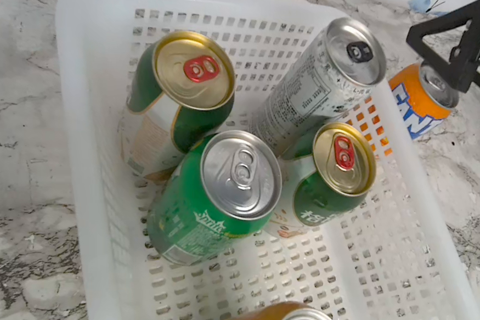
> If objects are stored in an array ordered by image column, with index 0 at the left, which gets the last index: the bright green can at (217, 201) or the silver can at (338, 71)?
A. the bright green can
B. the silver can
B.
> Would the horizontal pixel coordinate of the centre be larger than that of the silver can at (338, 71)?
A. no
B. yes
A.
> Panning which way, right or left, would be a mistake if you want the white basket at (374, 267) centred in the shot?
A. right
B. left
B.
